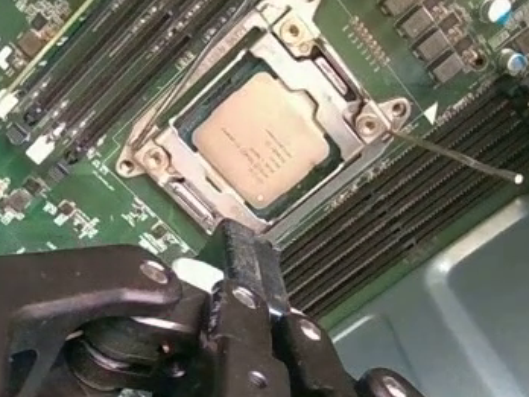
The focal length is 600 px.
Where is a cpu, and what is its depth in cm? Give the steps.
Position in the image: (268, 140)
Opposite edges: (224, 176), (307, 99)
Size in the image = sqrt((307 - 224)**2 + (176 - 99)**2) = 113 px
True size ~ 4.4 cm
Depth = focal length * true size / size in the image = 600 * 4.4 / 113 = 23.4 cm
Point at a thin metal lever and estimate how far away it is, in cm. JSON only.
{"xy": [461, 158], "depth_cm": 24.0}
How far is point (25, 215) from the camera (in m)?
0.26
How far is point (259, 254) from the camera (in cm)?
15.7
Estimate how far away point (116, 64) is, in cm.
22.8
